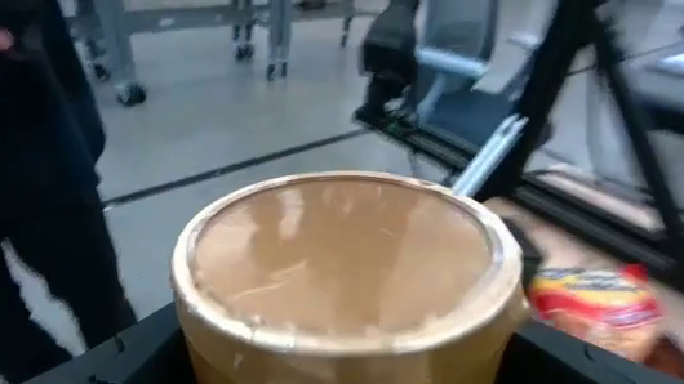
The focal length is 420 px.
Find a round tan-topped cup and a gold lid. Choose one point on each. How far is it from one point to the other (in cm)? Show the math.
Round tan-topped cup: pixel (341, 378), depth ≈ 6.1 cm
Gold lid: pixel (329, 230), depth ≈ 9.3 cm
Offset in the image plane ≈ 2.2 cm
Depth offset = 9.3 − 6.1 = 3.2 cm
Straight-line distance = √(offset in the image plane² + depth offset²) = √(2.2² + 3.2²) = 3.9 cm
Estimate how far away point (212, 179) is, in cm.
205.1
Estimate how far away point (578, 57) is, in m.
0.441
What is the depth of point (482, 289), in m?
0.069
